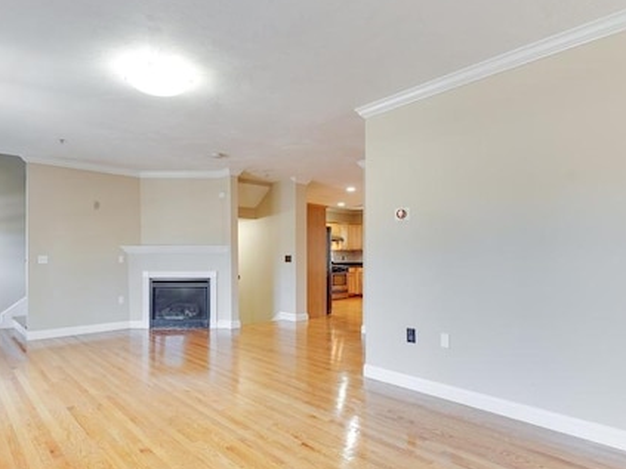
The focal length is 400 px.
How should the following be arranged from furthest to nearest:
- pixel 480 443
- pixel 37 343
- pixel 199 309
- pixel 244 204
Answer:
1. pixel 244 204
2. pixel 199 309
3. pixel 37 343
4. pixel 480 443

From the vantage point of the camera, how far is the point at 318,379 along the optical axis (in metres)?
3.75

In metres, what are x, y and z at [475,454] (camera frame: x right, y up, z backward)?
(0.94, -1.29, -2.36)

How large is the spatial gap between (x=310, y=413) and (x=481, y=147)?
2.36 m

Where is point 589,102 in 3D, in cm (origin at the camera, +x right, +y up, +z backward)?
(172, 82, -264)

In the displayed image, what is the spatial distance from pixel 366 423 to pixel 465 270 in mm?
1364

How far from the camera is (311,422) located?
9.12 feet

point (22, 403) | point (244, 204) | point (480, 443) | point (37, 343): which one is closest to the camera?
point (480, 443)

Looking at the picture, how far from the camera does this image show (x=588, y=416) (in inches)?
102

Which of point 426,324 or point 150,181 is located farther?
point 150,181

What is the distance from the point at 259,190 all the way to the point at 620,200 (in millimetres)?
5854

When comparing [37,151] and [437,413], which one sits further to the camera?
[37,151]

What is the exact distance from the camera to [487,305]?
9.91 feet

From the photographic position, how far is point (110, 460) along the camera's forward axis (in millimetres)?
2194

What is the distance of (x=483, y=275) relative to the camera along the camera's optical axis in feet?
10.0

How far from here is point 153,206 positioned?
6456 mm

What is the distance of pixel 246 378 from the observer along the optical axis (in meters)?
3.78

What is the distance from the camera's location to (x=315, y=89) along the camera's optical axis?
3355 millimetres

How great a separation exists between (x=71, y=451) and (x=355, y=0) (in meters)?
3.05

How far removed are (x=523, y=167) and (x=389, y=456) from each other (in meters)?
2.11

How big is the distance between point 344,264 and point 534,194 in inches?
355

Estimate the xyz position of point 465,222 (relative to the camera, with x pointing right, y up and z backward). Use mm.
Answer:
(1165, 85, -3178)

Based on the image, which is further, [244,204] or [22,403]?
[244,204]
